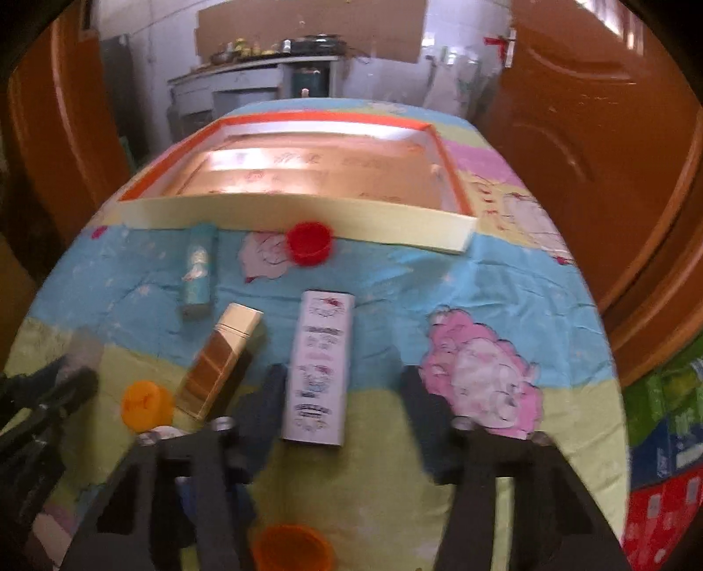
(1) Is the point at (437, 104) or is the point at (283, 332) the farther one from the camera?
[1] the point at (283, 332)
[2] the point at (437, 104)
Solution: [2] the point at (437, 104)
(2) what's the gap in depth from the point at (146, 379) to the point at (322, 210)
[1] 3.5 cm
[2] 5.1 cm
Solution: [2] 5.1 cm
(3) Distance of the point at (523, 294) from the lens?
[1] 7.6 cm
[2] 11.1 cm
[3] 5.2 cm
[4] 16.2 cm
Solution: [4] 16.2 cm
